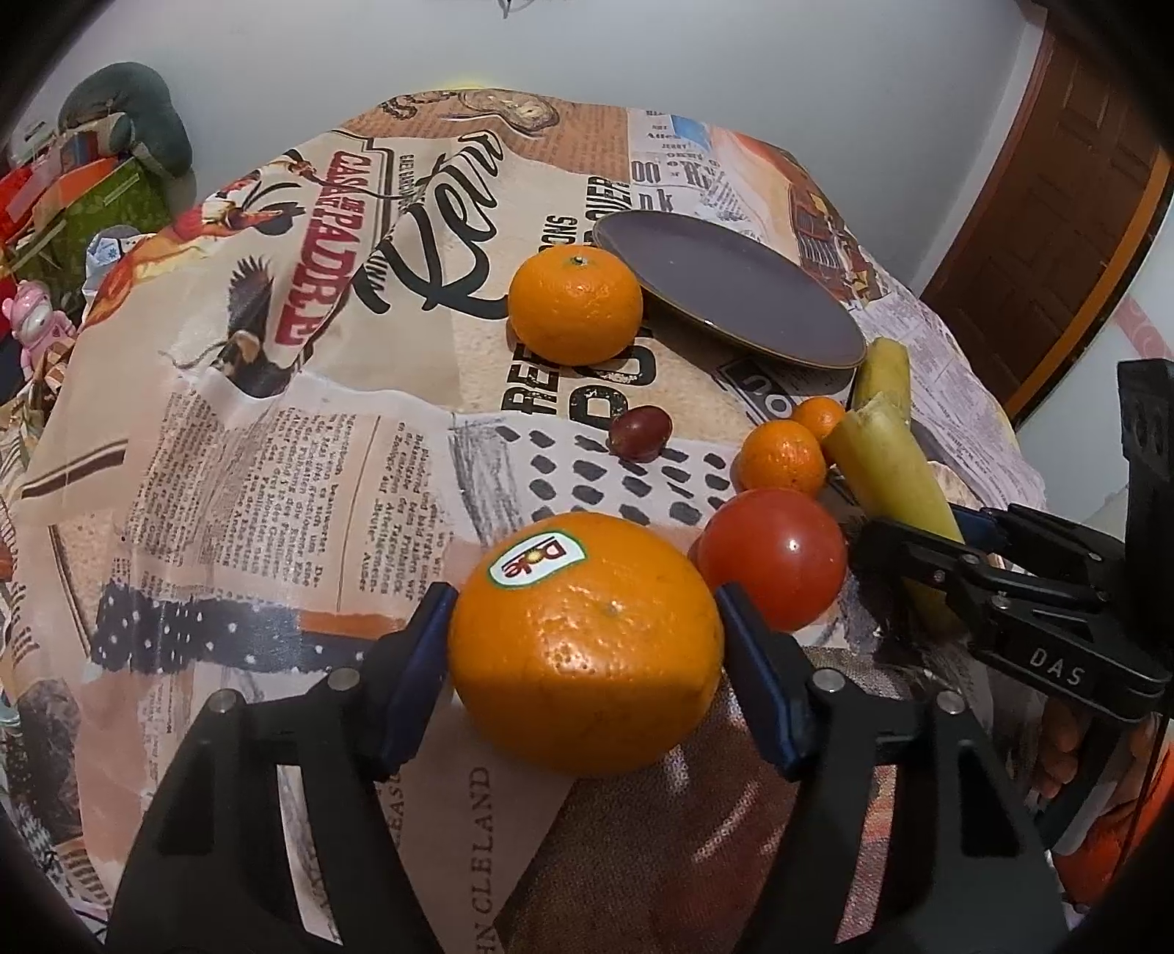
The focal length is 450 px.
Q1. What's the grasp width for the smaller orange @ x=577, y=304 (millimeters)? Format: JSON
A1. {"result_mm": 62}

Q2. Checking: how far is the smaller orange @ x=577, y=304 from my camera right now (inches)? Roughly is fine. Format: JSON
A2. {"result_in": 7}

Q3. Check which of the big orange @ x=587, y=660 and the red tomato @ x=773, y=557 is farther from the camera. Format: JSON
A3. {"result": "red tomato"}

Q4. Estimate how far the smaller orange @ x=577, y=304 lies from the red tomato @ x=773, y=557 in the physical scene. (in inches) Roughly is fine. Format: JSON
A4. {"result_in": 5}

